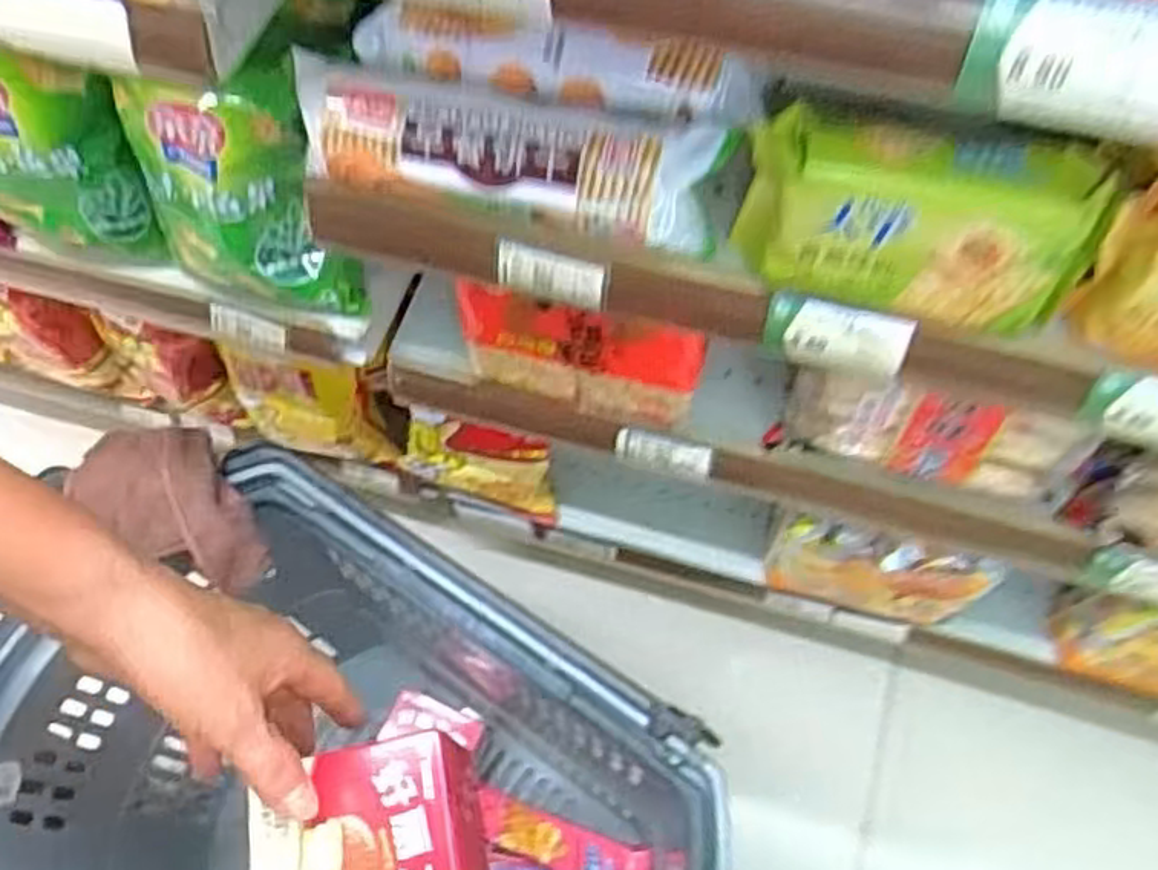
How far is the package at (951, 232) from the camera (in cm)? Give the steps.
Edges: (748, 189), (1099, 245)
Actual size ≈ 16.3 cm
Size in the image = √((1099 − 748)² + (245 − 189)²) = 355 px
Focal length ≈ 970 px
Depth = focal length × actual size / size in the image = 970 × 16.3 / 355 = 44.5 cm
